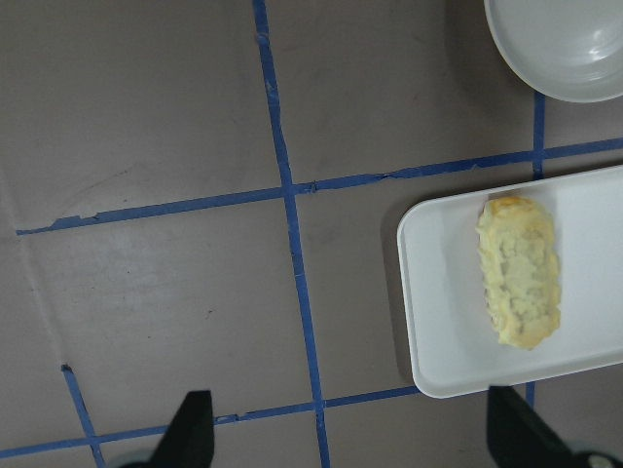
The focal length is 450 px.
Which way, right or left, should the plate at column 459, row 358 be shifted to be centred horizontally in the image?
left
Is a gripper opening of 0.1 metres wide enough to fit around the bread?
yep
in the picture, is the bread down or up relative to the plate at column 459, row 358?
up
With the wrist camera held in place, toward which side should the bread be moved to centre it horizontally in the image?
left
